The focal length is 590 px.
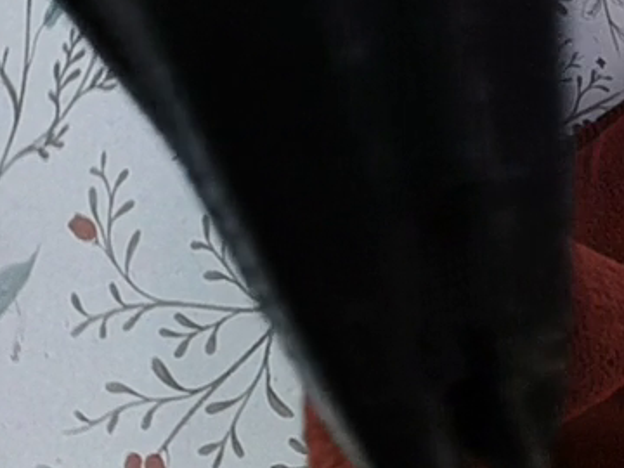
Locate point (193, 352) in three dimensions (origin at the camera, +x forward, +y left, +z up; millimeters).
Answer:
(164, 34, -34)

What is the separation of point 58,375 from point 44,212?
5.1 cm

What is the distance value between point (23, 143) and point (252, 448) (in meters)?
0.12

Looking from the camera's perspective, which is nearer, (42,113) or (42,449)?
(42,449)

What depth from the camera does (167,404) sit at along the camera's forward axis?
0.524ft

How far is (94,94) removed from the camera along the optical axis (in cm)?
18.6

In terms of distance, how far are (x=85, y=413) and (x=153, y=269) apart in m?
0.05

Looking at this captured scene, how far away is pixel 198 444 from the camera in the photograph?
15.7 cm

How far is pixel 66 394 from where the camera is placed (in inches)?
6.32

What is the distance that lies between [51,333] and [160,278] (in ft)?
0.13

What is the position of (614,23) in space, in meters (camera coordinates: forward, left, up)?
(0.193, -0.113, 0.080)

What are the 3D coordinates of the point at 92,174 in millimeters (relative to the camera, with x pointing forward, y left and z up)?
(178, 70, 18)

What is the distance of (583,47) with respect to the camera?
0.19 meters

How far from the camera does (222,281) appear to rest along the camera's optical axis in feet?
0.56

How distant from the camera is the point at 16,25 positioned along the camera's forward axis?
0.638ft

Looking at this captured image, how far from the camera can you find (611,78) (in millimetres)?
186

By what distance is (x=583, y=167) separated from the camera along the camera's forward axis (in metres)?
0.17

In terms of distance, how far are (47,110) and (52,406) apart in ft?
0.31

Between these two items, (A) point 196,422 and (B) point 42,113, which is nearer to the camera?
(A) point 196,422

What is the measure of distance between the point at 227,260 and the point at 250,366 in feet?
0.10
